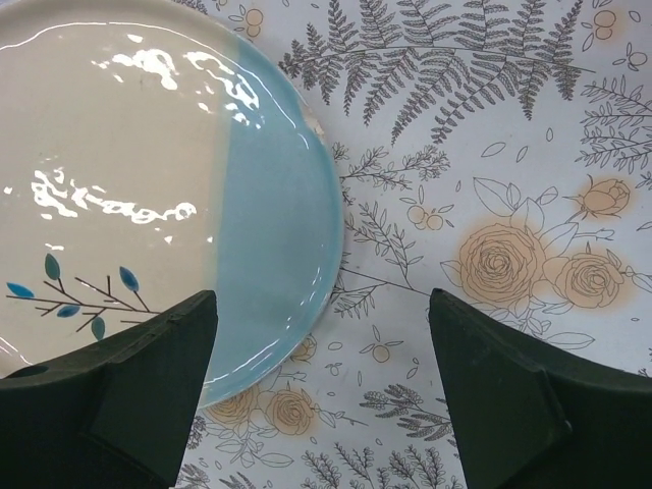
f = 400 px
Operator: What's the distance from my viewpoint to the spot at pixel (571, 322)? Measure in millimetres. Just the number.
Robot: 191
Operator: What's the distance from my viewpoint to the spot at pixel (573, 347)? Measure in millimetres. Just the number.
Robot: 191
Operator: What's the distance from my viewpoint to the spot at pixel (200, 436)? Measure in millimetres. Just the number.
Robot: 247
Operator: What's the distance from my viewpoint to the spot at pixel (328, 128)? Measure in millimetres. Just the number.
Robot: 222
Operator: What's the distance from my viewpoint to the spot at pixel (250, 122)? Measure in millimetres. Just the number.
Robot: 222
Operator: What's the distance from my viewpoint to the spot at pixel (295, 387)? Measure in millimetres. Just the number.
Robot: 230
